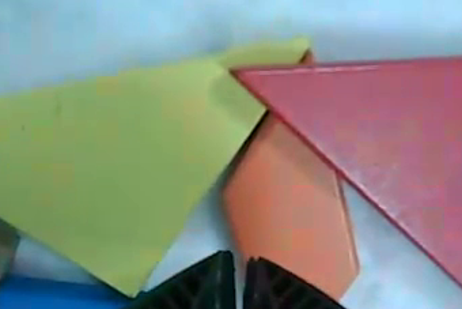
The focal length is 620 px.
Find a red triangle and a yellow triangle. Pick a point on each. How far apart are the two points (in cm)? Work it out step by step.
Red triangle: at (458, 144), depth ≈ 12.4 cm
Yellow triangle: at (99, 165), depth ≈ 13.2 cm
Offset across the image ≈ 7.4 cm
Depth offset = 13.2 - 12.4 = 0.8 cm
Total distance = sqrt(offset across the image^2 + depth offset^2) = sqrt(7.4^2 + 0.8^2) = 7.4 cm
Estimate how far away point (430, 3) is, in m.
0.125
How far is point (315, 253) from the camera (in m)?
0.135
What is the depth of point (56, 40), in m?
0.131
